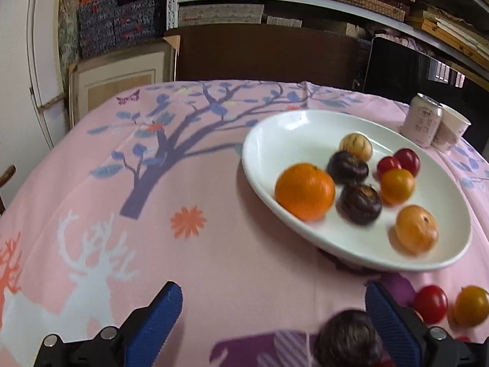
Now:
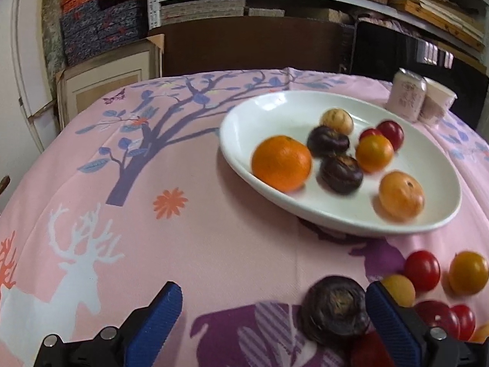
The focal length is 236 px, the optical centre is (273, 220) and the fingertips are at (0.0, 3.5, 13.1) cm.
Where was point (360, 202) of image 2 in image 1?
[377, 234]
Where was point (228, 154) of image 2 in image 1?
[250, 175]
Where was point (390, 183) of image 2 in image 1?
[408, 218]
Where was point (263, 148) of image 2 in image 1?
[288, 175]
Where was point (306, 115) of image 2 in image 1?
[326, 137]
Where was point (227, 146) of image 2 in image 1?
[249, 166]
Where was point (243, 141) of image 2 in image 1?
[265, 162]
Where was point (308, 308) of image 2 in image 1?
[327, 339]
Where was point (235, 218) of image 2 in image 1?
[255, 244]
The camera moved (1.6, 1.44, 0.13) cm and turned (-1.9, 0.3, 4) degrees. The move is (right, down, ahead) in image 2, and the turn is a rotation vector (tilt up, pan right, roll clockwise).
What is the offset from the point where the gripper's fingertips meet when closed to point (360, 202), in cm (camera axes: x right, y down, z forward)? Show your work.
Same point in image 1: (377, 234)
Lens distortion: small
With the camera's turn undone = (377, 234) rotated by (1.9, -0.3, -4) degrees = (376, 219)
Shift in y = 219 - 202 = 17 px
Pixels from centre = 219 - 220 = -1 px
Depth = (focal length · move down - pixels from centre · move ahead) / shift = (236 · 1.44 - (-1) · 0.13) / 17 = (339.84 - (-0.13)) / 17 = 339.97 / 17 = 20.0 cm
Right of the camera ≈ 7.8 cm
Down from the camera ≈ -1.6 cm
From the fingertips = (right, down, depth) - fingertips = (7.8, -1.6, 20.0) - (0.0, 3.5, 13.1) = (7.8, -5.1, 6.9) cm
Between the fingers? no
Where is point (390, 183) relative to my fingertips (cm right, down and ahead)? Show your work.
Same point in image 1: (408, 218)
Lens distortion: too large to triangulate
Estimated depth ≈ 16.8 cm
Right of the camera ≈ 9.3 cm
Down from the camera ≈ -2.9 cm
From the fingertips = (right, down, depth) - fingertips = (9.3, -2.9, 16.8) - (0.0, 3.5, 13.1) = (9.3, -6.4, 3.7) cm
Between the fingers? no
